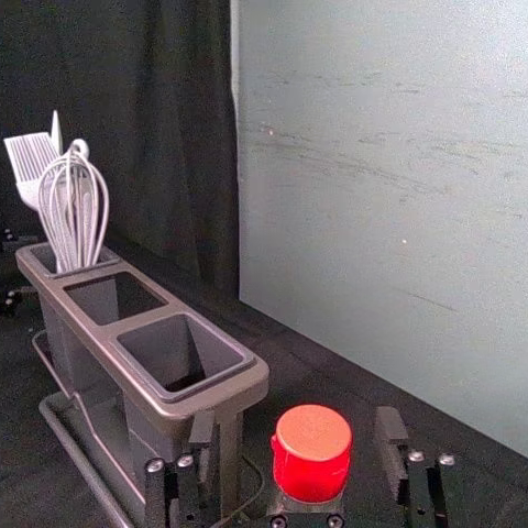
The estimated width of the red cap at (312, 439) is 28 mm.
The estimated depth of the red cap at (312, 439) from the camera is 160 mm.
